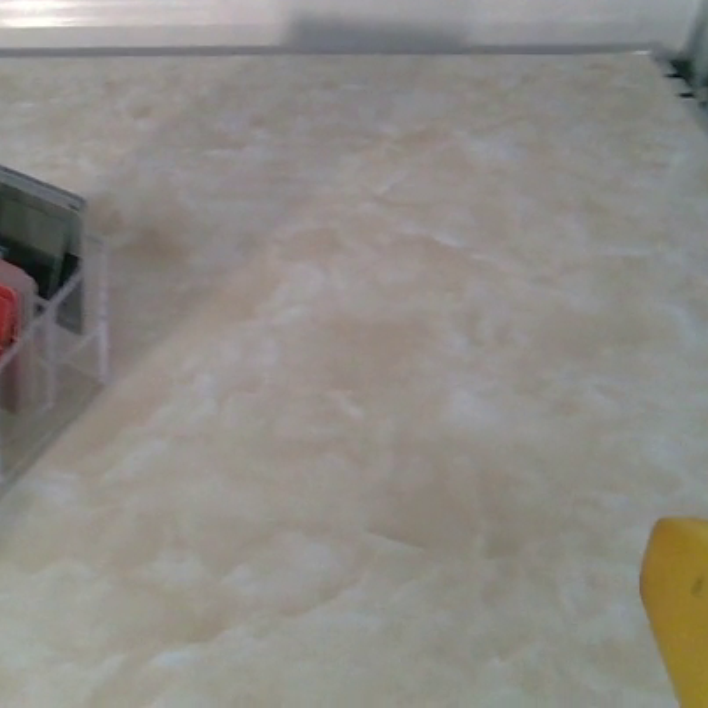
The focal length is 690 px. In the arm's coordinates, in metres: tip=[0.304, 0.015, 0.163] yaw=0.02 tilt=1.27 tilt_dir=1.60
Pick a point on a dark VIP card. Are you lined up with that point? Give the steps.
Dark VIP card: at (4, 211)
Going straight down, the gripper lands: below the image
Offset right in the image ≈ -0.121 m
Offset up in the image ≈ 0.183 m
Image right, in the arm's axes = (cos(yaw), sin(yaw)) = (cos(0.02), sin(0.02)) = (1.000, 0.020)
Image up, in the arm's axes = (-sin(yaw), cos(yaw)) = (-0.020, 1.000)
Move = offset right × image right + offset up × image up = -0.121 × (1.000, 0.020) + 0.183 × (-0.020, 1.000) = (-0.125, 0.181) m
New position = tip + move = (0.304, 0.015) + (-0.125, 0.181) = (0.179, 0.196) m
Length of the move = √((-0.125)² + 0.181²) = 0.220 m
Lined up (within 0.02 m)? 0.220 ≥ 0.02, so no
